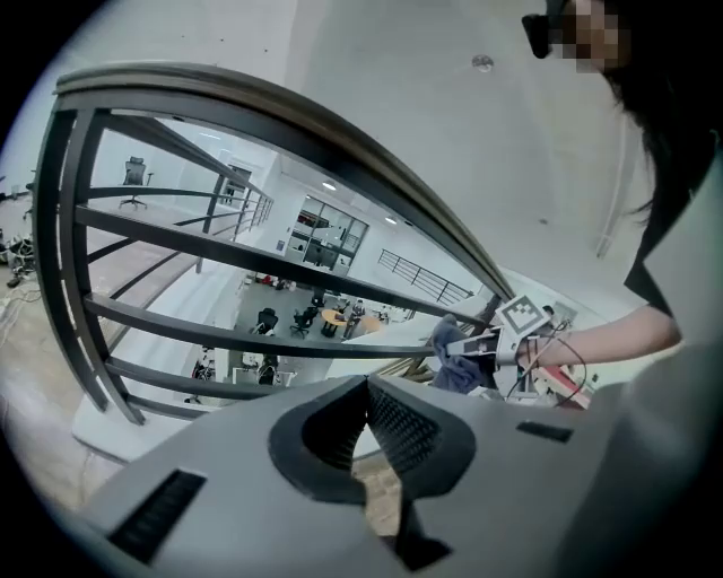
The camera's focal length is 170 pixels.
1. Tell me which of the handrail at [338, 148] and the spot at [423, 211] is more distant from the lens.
the spot at [423, 211]
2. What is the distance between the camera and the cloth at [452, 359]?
11.3 in
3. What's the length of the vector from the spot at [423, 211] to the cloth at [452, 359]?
12.0 in
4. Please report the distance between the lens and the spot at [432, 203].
13.1 in
